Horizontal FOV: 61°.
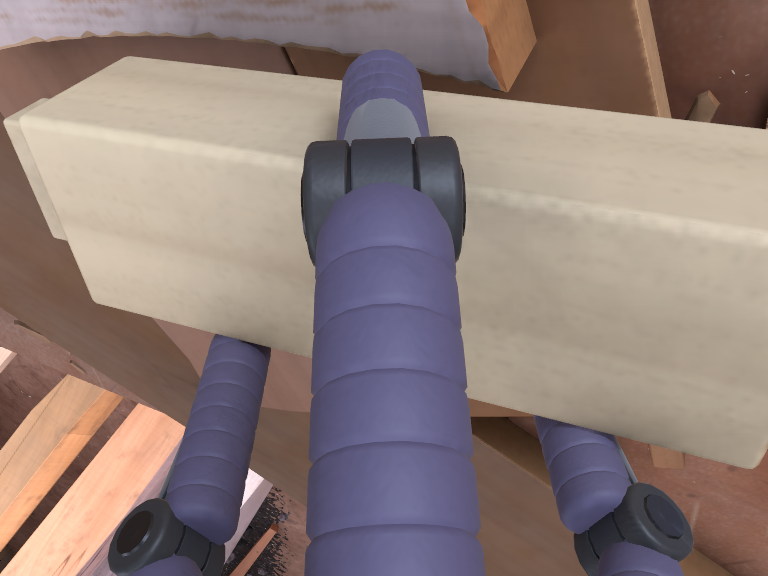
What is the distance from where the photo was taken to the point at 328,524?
0.05 metres

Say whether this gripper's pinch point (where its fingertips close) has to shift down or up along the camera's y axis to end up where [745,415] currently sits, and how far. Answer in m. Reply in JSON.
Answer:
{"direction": "down", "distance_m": 0.019}

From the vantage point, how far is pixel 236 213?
11.9 centimetres

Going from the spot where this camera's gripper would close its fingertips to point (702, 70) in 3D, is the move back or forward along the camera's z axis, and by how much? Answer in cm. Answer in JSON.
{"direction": "forward", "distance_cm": 6.8}

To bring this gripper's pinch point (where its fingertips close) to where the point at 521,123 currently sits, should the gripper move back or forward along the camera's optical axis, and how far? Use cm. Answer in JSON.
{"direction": "back", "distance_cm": 1.8}

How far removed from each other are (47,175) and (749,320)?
0.13 metres

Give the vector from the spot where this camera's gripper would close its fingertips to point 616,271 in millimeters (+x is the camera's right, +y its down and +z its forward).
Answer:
(34, -4, -35)

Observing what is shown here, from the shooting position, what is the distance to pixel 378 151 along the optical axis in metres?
0.07

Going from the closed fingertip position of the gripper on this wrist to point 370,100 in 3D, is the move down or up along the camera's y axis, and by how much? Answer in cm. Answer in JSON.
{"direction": "up", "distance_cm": 2.8}

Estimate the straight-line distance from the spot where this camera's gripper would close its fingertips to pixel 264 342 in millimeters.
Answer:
30

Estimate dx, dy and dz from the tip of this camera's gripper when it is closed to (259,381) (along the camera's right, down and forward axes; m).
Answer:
(-0.028, 0.018, 0.008)

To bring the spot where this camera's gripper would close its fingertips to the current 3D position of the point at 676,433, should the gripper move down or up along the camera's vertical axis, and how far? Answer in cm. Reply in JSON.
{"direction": "down", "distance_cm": 2.4}

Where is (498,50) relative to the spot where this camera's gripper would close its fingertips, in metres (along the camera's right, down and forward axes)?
(0.024, -0.053, 0.008)

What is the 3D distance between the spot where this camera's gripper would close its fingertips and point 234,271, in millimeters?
31

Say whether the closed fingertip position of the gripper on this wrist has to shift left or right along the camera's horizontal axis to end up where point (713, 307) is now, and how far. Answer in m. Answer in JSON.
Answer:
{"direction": "right", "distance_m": 0.047}

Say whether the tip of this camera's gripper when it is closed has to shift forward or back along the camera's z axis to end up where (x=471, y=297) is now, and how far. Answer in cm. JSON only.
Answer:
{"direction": "back", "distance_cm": 2.1}

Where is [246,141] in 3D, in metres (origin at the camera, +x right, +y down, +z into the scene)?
(-0.024, -0.025, 0.113)

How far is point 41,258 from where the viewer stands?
0.35 meters

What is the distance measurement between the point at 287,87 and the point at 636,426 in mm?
93

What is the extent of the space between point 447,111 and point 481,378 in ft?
0.16
